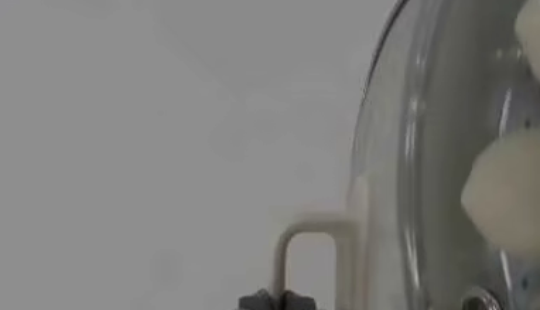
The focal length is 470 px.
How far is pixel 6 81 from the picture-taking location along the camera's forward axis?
0.533 m

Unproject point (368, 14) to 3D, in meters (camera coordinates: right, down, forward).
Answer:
(0.107, -0.153, 0.531)

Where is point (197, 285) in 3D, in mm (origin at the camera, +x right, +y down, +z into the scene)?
(-85, 150, 525)

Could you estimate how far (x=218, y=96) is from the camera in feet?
1.705

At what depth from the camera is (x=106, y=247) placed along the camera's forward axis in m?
0.529

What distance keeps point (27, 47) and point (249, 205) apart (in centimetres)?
31.4

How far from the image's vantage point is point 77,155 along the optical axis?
53.1 centimetres

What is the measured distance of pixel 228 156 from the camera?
0.519m

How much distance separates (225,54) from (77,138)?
0.645ft

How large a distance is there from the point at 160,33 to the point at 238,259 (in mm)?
268

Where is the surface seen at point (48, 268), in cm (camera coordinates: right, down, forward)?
(-26.3, 13.4, 52.9)

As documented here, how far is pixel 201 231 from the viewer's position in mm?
524

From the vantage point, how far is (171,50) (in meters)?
0.525

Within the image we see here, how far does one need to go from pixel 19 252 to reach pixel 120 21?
0.295 m

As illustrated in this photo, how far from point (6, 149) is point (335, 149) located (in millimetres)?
383

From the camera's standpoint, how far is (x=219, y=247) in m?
0.522

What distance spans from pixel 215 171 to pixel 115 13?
8.30 inches

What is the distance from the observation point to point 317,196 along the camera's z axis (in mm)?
523
